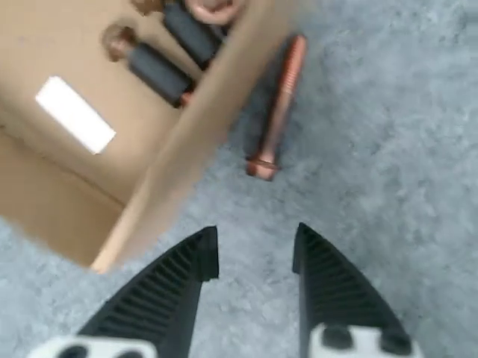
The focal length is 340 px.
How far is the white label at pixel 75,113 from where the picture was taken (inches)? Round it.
Around 8in.
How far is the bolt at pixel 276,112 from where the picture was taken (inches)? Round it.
Around 7in.
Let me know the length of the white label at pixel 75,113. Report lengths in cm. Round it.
I make the white label at pixel 75,113 about 5cm.
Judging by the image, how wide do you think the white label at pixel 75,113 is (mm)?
Best guess: 21mm.
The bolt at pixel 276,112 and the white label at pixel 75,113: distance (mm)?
Roughly 116mm in a straight line.
